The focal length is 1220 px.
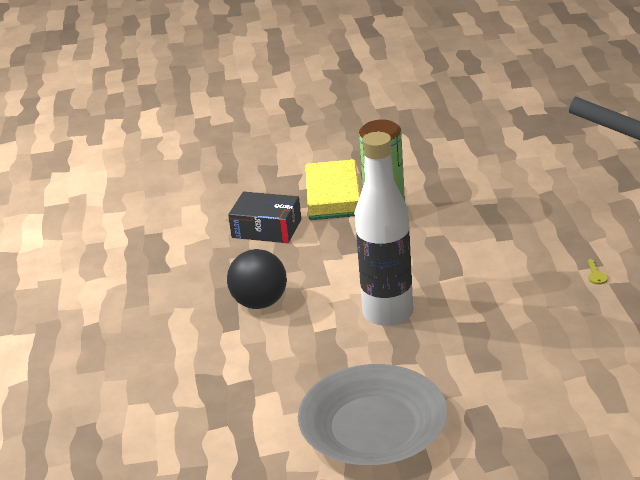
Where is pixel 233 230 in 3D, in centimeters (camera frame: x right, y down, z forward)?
(-11.2, -1.2, 158.6)

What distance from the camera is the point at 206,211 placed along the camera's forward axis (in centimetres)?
165.4

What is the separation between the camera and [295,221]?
1591mm

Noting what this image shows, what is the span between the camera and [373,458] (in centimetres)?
121.7

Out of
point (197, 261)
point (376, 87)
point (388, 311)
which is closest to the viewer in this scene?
point (388, 311)

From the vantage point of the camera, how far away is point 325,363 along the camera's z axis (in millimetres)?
1366

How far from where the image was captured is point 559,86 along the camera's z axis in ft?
6.131

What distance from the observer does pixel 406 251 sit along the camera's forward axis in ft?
4.499

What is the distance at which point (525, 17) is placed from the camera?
2.088 meters

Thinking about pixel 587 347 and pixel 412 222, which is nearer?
pixel 587 347

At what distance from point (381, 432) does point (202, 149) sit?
0.675 meters

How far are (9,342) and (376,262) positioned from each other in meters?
0.449

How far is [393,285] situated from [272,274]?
14.4cm

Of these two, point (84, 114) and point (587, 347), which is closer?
point (587, 347)

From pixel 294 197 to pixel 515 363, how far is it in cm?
40.3

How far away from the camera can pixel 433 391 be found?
128.3cm

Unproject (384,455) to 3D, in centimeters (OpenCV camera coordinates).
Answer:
(6.5, 21.6, 122.3)
